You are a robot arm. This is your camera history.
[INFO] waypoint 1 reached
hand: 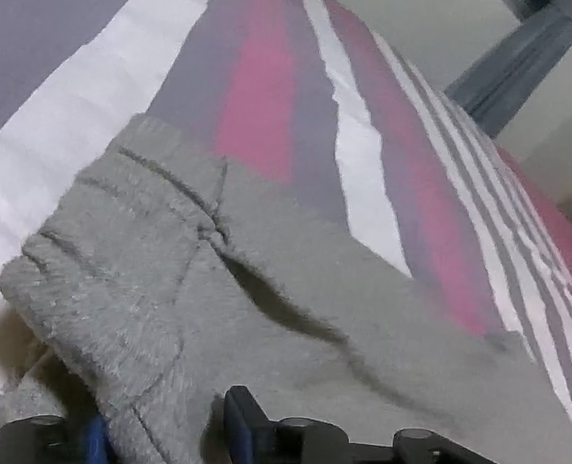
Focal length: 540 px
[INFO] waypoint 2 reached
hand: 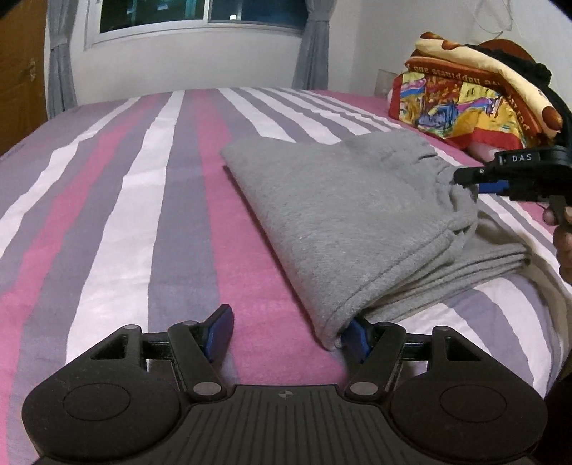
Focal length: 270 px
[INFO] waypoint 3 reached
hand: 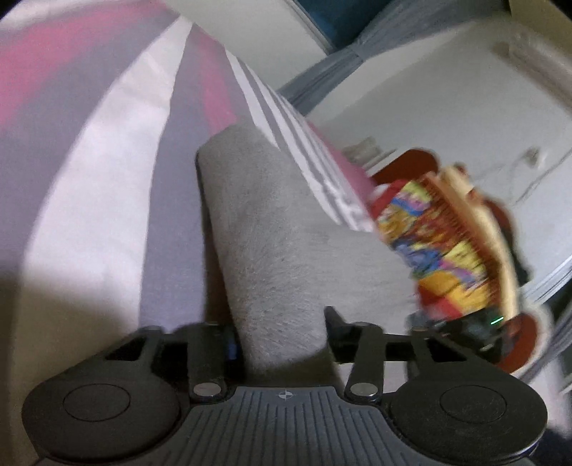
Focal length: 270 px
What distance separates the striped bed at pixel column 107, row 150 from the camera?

About 0.103 meters

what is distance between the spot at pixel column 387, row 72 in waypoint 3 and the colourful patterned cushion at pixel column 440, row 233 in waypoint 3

About 1.653 meters

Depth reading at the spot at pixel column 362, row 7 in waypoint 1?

About 1.864 meters

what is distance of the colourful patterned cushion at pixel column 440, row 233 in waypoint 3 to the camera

About 0.741 meters

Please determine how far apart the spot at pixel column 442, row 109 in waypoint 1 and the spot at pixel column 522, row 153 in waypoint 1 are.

About 1.443 meters

